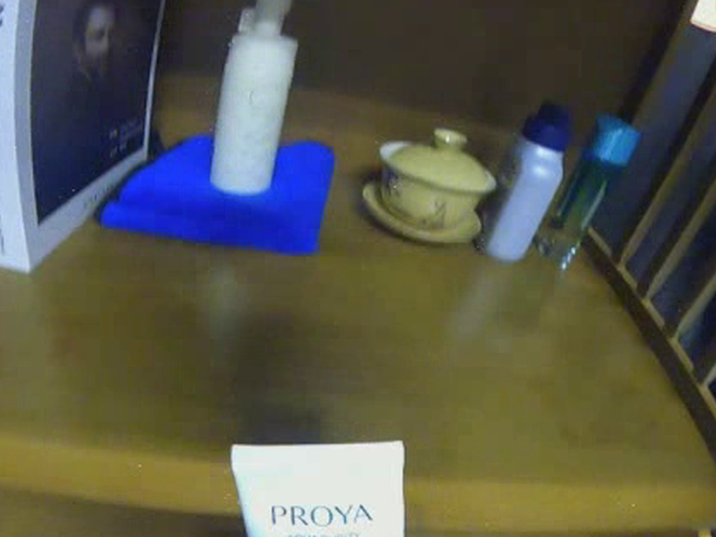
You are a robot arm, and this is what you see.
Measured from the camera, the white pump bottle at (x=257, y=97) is 34 centimeters away.
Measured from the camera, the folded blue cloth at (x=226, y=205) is 35 centimeters away.
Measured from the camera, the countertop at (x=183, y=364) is 25 centimeters away.
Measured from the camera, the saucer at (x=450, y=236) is 40 centimeters away.
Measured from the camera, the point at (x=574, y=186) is 42 centimeters away.
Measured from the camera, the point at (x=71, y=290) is 28 centimeters away.
